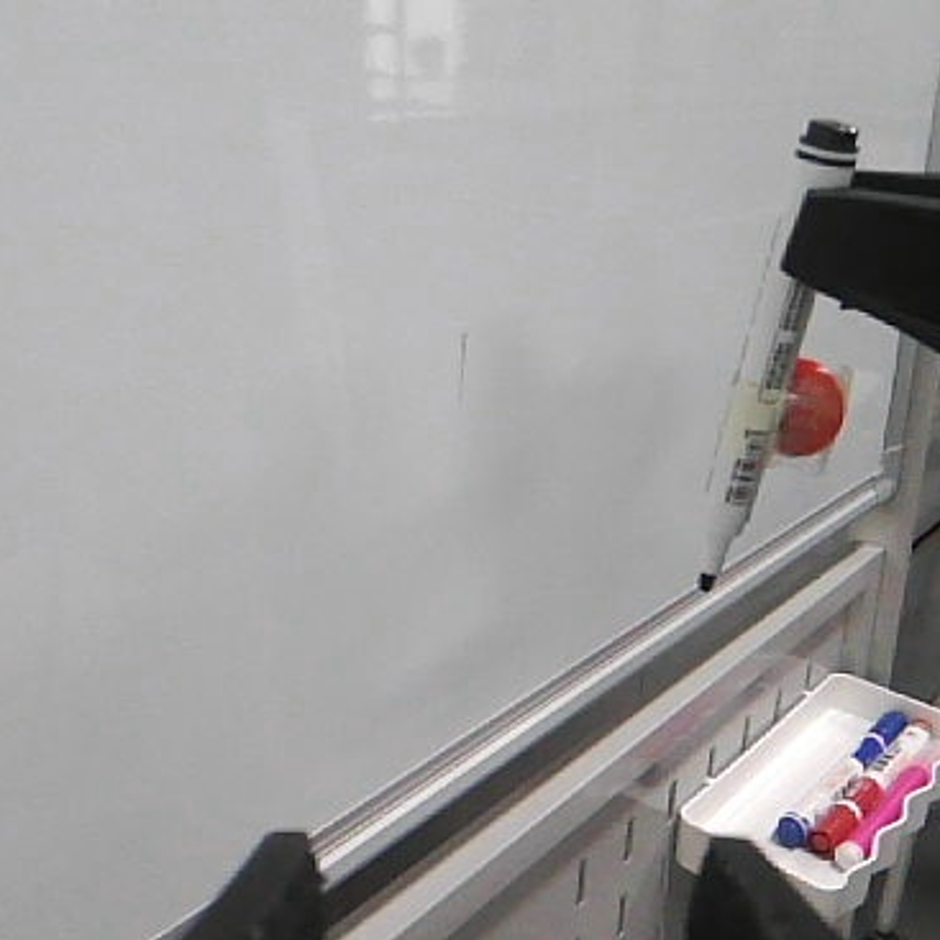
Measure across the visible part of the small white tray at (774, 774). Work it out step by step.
Physical size: about 9.2 cm
Edges: (759, 744), (900, 850)
Size in pixels = sqrt((900 - 759)^2 + (850 - 744)^2) = 176 px
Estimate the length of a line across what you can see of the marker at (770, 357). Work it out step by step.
Physical size: about 14.0 cm
Edges: (707, 591), (835, 122)
Size in pixels = sqrt((835 - 707)^2 + (591 - 122)^2) = 486 px
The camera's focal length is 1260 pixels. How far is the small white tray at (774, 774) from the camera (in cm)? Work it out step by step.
Depth = focal length * physical size / size in pixels = 1260 * 9.2 / 176 = 65.9 cm
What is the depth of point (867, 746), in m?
0.711
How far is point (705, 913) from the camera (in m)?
0.104
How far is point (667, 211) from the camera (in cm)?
46.0
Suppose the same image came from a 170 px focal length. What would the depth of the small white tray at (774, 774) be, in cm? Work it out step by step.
Depth = focal length * physical size / size in pixels = 170 * 9.2 / 176 = 8.9 cm
